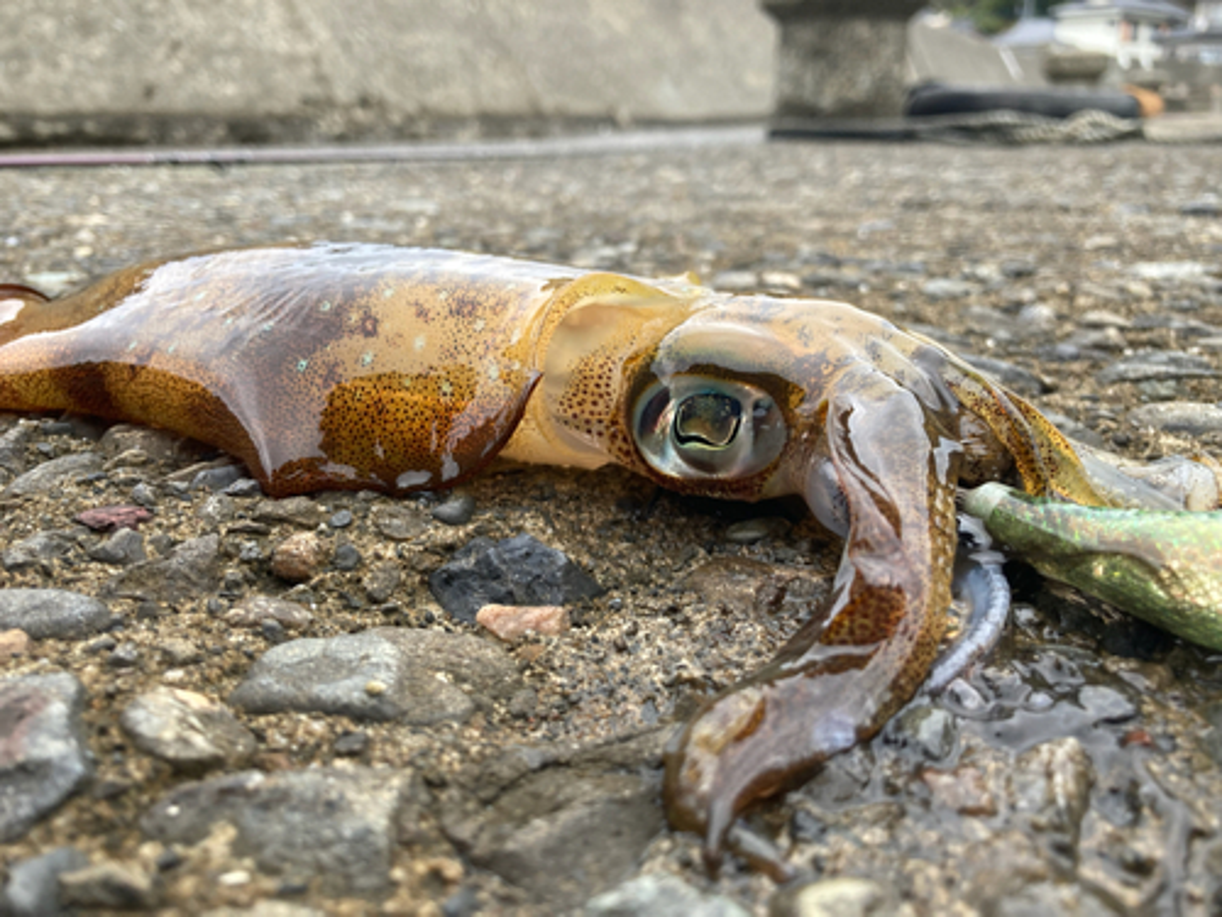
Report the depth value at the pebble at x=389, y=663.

Approximately 17.3 cm.

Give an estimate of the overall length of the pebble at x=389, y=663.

3.2 cm.

